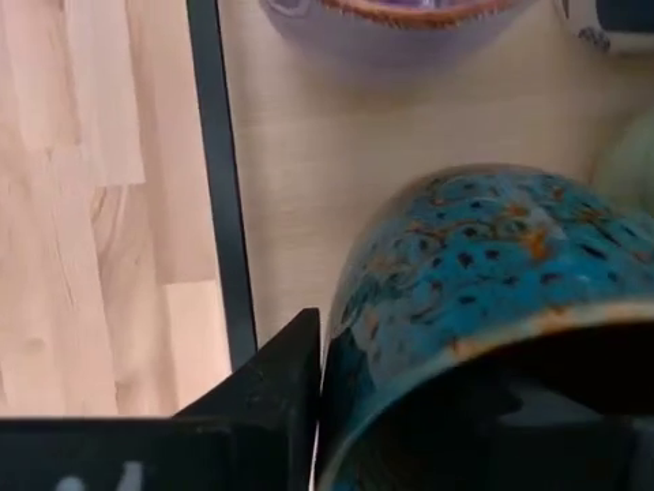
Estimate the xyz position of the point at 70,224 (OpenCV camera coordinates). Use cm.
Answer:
(-20.0, -1.6, 34.0)

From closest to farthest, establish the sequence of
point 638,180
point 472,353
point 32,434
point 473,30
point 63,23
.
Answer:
point 32,434
point 472,353
point 638,180
point 473,30
point 63,23

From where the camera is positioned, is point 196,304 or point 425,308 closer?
point 425,308

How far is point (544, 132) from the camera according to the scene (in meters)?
0.19

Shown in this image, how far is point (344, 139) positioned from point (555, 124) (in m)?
0.09

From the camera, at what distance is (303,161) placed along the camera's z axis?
192 millimetres

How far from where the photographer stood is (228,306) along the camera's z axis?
0.16 metres

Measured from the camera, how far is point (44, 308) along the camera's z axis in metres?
0.35

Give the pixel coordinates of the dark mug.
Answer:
(487,285)

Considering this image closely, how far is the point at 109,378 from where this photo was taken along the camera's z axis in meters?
0.35

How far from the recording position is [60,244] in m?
0.34

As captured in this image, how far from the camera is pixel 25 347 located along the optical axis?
34.8cm

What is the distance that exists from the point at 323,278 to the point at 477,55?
116 millimetres

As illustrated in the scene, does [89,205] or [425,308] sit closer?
[425,308]

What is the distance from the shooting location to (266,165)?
0.630 feet

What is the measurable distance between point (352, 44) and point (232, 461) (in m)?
0.18

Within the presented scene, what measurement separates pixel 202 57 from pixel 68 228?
24.9 cm

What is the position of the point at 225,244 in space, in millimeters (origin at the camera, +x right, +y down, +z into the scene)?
(-37, 0, 162)
